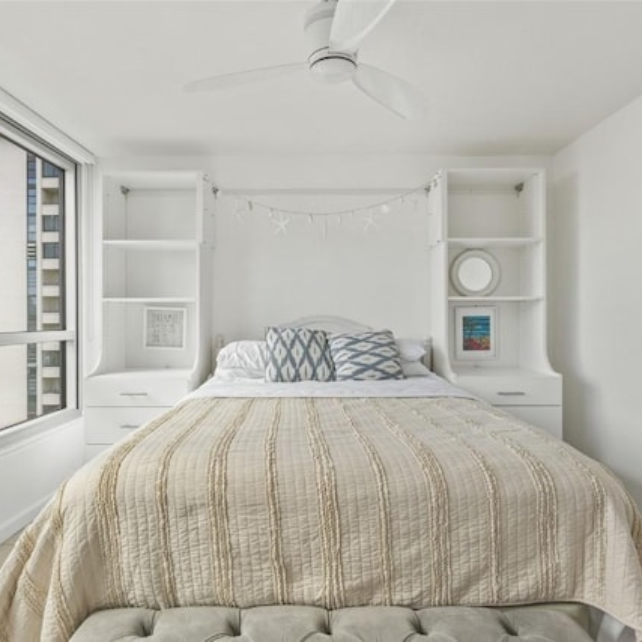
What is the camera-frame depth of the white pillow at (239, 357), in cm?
310.2
